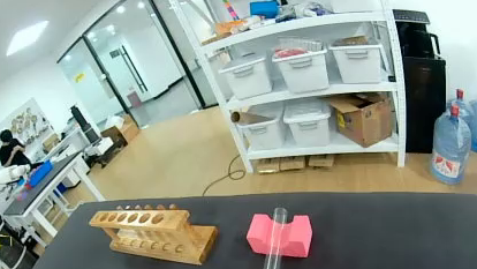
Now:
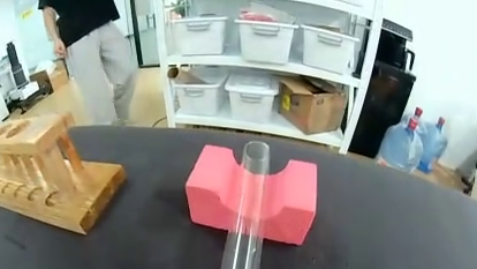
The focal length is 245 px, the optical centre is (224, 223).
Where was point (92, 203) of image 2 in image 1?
[203, 249]
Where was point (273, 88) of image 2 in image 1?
[325, 111]
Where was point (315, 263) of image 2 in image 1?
[314, 266]
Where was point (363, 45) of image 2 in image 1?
[388, 46]
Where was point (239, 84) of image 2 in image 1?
[295, 115]
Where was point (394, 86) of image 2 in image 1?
[429, 75]
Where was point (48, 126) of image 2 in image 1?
[179, 218]
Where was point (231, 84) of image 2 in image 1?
[288, 117]
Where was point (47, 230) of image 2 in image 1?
[178, 265]
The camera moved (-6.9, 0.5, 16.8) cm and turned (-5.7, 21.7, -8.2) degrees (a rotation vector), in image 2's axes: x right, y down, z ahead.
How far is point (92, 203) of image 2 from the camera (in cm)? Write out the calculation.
In image 1: (203, 249)
Lens distortion: too large to triangulate
Depth by eye ≈ 16.7 cm
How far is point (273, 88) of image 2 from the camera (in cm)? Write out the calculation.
In image 1: (325, 111)
Lens distortion: too large to triangulate
Depth by eye ≈ 123.9 cm
